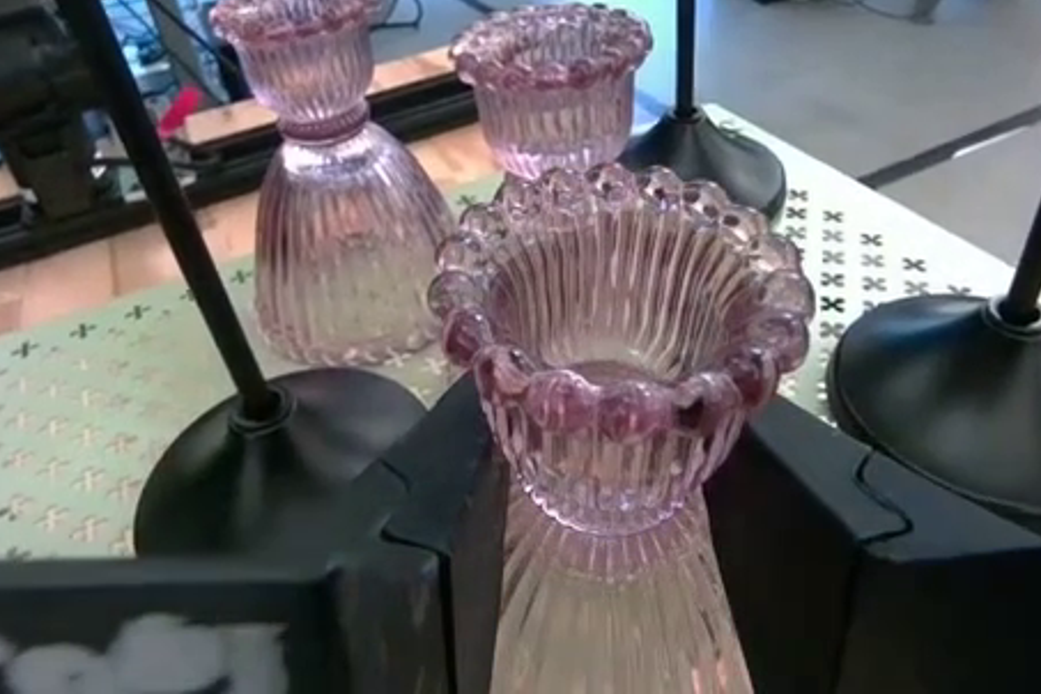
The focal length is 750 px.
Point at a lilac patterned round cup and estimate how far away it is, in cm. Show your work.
Pixel: (621, 292)
Edge pixels: (497, 442), (722, 196)
Size in the image = sqrt((722 - 497)^2 + (442 - 196)^2) = 333 px
Physical size ≈ 4.2 cm
Depth = focal length * physical size / size in the image = 750 * 4.2 / 333 = 9.5 cm
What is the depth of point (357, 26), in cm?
17.5
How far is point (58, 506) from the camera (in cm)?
17.3
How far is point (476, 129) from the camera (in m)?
0.620
